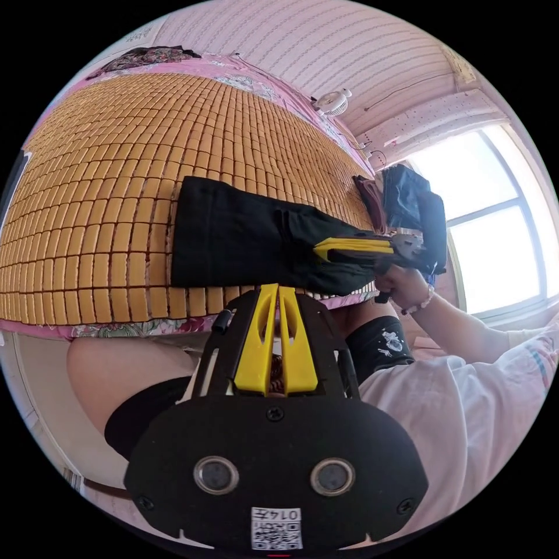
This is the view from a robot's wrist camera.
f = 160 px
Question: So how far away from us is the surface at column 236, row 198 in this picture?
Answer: 8.0 in

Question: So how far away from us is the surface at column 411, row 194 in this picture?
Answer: 18.4 in

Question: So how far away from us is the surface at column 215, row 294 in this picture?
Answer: 7.6 in

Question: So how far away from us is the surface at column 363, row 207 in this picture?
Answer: 23.0 in

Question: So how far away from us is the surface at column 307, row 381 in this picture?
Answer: 2.4 in

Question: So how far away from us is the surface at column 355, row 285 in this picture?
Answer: 14.4 in

